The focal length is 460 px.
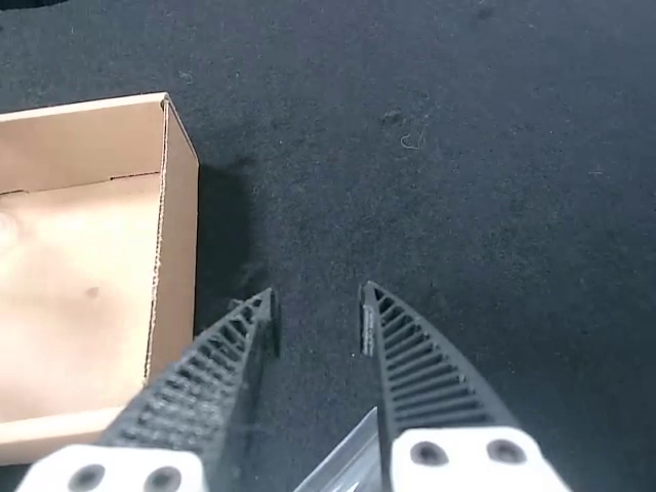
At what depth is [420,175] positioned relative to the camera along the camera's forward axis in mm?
244

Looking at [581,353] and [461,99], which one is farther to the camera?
[461,99]

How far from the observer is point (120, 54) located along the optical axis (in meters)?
0.32

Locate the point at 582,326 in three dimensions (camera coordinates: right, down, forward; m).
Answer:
(0.109, 0.036, 0.197)

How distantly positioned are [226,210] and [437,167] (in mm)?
114

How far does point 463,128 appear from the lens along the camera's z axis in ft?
0.84

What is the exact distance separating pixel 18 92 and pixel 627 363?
0.38m

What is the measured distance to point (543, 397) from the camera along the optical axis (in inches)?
7.29

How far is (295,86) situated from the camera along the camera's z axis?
0.29 metres

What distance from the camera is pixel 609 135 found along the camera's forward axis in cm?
24.2

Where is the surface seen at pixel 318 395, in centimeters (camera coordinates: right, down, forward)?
(-0.2, 6.5, 19.6)

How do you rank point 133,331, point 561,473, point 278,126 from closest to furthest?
point 561,473
point 133,331
point 278,126

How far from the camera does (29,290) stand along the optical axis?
9.21 inches

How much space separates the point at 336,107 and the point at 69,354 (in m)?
0.19

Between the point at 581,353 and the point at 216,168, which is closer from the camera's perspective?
the point at 581,353

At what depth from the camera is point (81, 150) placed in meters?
0.24

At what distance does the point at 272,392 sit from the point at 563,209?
16.1cm

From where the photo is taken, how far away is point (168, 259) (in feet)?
0.62

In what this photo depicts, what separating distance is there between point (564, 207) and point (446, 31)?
14.0 centimetres

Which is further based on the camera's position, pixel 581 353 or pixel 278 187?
pixel 278 187

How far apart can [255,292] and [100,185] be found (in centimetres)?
11.5

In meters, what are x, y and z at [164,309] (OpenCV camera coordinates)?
(-0.060, 0.026, 0.177)

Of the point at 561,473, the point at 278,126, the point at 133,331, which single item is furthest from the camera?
the point at 278,126
